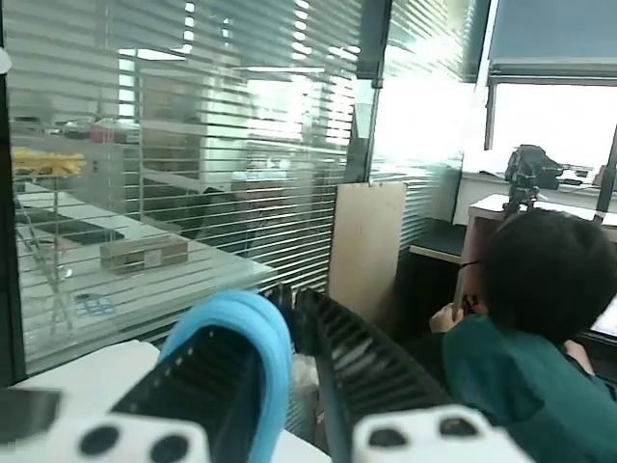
Question: From the camera's point of view, is the point at (476,217) more than 70 cm away? Answer yes or no.
Answer: Yes.

Question: So how far away from us is the point at (302,261) in this picture, in centimetres?
Answer: 117.0 cm.

Question: The point at (454,75) vs the point at (487,215), which is nearer the lens?
Answer: The point at (487,215).

Question: How much distance separates the camera from the point at (558,82), in centimetres?
Answer: 191.8 cm.

Question: Where along the depth axis is the point at (180,250), counting from the camera, in centimetres?
Answer: 86.4 cm.

Question: The point at (376,263): less than 300 cm from camera? Answer yes or no.
Answer: Yes.

Question: how far is the point at (558,82) from the point at (454,75) in real life
I need it in centimetres.
Answer: 52.5 cm.

